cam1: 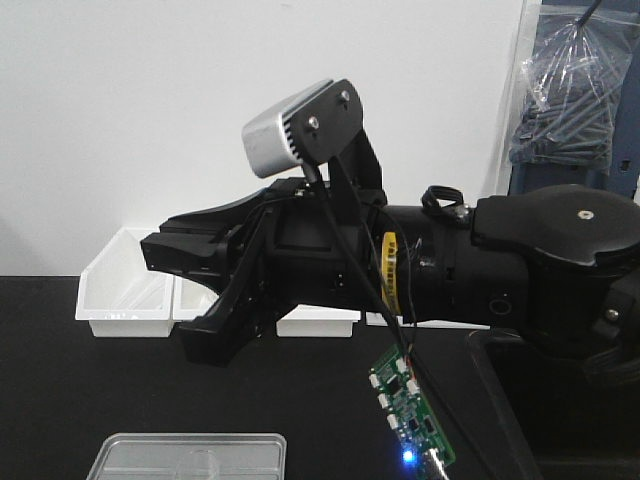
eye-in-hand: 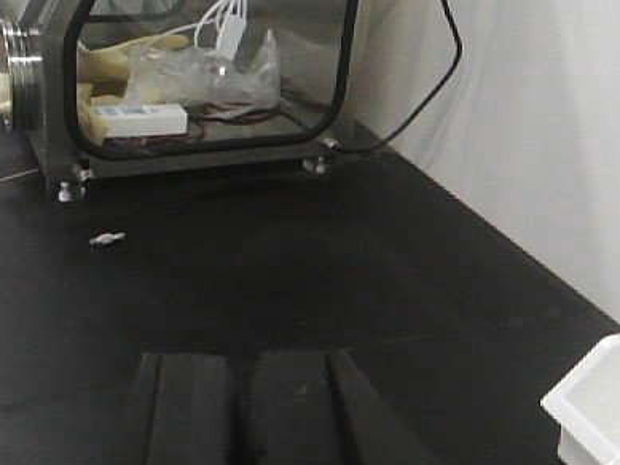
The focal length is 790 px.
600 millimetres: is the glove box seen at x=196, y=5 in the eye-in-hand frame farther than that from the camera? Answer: Yes.
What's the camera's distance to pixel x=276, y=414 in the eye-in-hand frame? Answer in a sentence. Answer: Pixel x=276, y=414 in the eye-in-hand frame is at a depth of 98 millimetres.
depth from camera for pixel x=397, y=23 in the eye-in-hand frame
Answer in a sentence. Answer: Relative to the camera, pixel x=397, y=23 in the eye-in-hand frame sits at a depth of 1218 millimetres.
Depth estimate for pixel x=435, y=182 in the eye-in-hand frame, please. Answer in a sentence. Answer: The distance between the lens and pixel x=435, y=182 in the eye-in-hand frame is 1217 millimetres.
